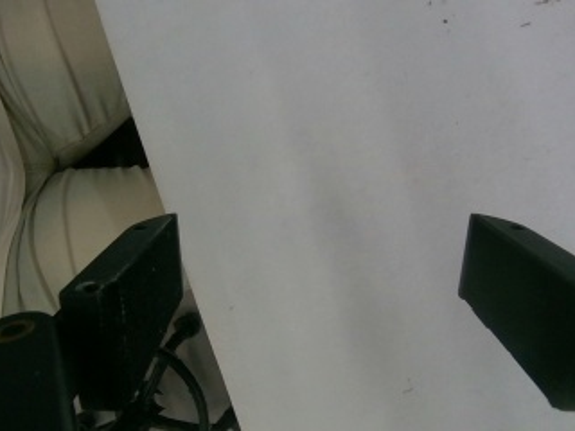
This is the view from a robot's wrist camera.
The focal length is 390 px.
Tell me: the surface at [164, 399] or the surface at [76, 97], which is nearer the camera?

The surface at [164, 399] and the surface at [76, 97] differ in depth, and the closer of them is the surface at [76, 97].

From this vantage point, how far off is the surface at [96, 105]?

The surface at [96, 105] has a depth from the camera of 14.7 inches.

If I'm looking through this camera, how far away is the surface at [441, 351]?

Along the camera's viewing axis, the surface at [441, 351] is 8.6 inches out.

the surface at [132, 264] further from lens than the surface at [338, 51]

no

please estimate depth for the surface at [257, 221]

The range from the camera to the surface at [257, 221] is 9.0 inches.

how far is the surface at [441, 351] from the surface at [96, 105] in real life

From the surface at [96, 105] to the surface at [441, 351] it is 14.3 inches.

